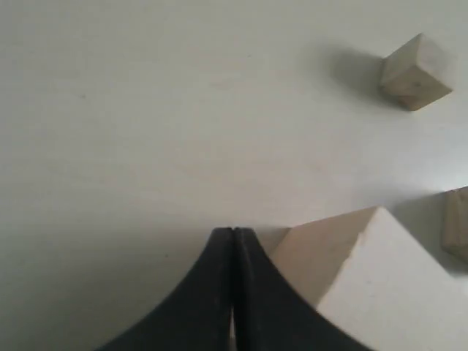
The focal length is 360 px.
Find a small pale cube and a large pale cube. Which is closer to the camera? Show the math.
Small pale cube: pixel (414, 72), depth ~ 27.6 cm
Large pale cube: pixel (380, 285), depth ~ 14.4 cm
Depths: 14.4 < 27.6
Closer to the camera: large pale cube
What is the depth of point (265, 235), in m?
0.223
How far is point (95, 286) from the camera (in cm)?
18.3
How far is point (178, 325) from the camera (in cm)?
6.5
